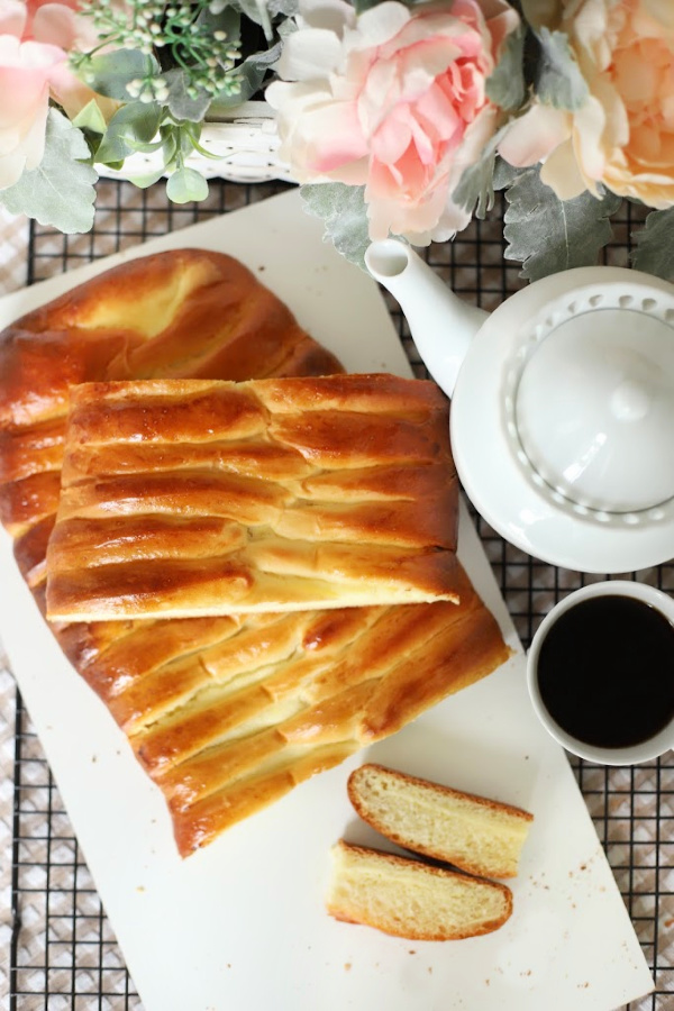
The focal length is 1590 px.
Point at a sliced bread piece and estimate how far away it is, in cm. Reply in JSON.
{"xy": [411, 895], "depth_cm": 77.5}
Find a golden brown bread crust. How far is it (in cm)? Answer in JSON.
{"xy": [274, 692], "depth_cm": 75.1}
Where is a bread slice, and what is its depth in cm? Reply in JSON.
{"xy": [253, 499], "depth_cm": 72.5}
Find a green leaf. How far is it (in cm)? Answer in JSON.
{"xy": [554, 226], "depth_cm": 64.1}
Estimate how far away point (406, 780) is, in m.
0.781
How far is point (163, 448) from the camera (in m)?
0.724
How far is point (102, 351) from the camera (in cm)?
75.9
